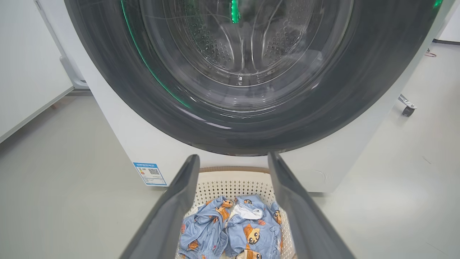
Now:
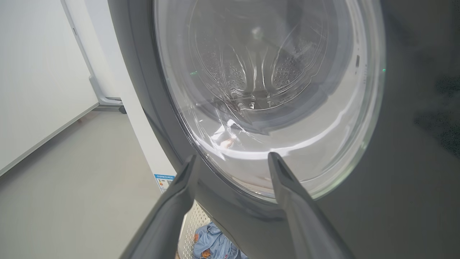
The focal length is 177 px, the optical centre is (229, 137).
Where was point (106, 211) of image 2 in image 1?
[85, 204]
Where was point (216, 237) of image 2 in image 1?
[204, 227]
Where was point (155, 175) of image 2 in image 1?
[134, 164]
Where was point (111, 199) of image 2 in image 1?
[90, 191]
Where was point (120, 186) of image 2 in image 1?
[100, 176]
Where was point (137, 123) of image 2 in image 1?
[108, 105]
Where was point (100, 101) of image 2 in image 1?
[74, 85]
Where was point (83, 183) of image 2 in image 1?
[58, 175]
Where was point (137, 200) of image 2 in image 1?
[119, 191]
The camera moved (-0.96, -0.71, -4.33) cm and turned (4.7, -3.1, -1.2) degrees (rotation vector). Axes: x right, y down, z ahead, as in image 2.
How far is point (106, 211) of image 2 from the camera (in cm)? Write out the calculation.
Same point in image 1: (85, 204)
Lens distortion: too large to triangulate
Depth by eye ~ 57.5 cm
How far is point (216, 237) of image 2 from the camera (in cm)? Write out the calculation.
Same point in image 1: (204, 227)
Lens distortion: small
Without the rotation = (204, 227) rotated by (-4.7, 3.1, 1.2) degrees = (211, 245)
Disparity in y = 245 - 237 = 8 px, too small to triangulate
Depth by eye ~ 44.7 cm
